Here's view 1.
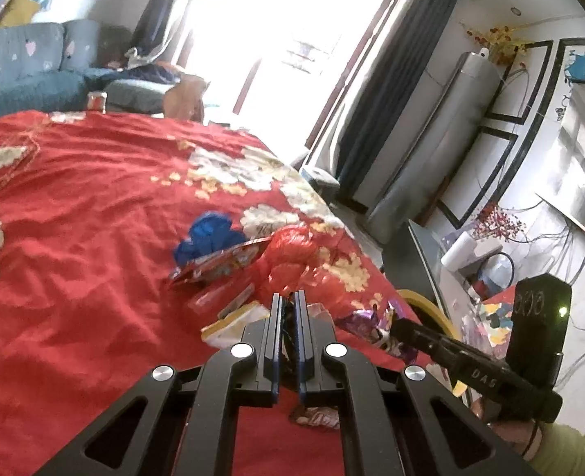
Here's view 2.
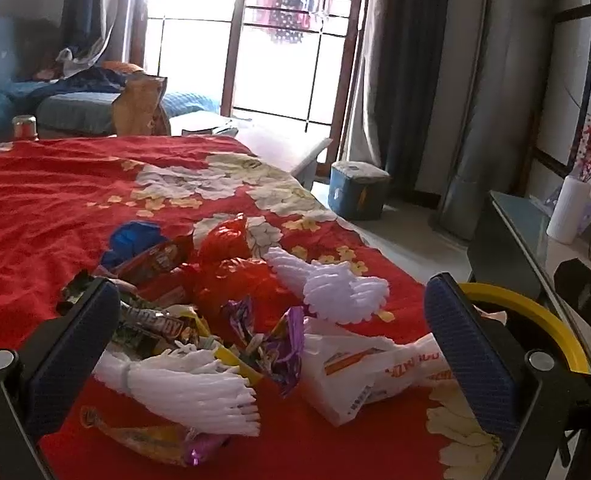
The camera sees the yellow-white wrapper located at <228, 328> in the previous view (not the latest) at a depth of 18.1 centimeters.
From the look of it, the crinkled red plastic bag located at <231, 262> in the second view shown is 30.3 centimeters from the camera.
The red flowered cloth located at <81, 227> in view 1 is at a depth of 19.4 centimeters.
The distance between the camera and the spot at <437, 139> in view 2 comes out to 203.6 centimeters.
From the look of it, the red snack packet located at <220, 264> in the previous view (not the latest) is 21.0 centimeters from the camera.
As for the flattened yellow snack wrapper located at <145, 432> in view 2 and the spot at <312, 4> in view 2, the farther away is the spot at <312, 4> in view 2.
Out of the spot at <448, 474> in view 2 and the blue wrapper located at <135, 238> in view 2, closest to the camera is the spot at <448, 474> in view 2.
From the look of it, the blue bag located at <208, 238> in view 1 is 22.1 centimeters from the camera.
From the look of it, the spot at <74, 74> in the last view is 190.0 centimeters from the camera.
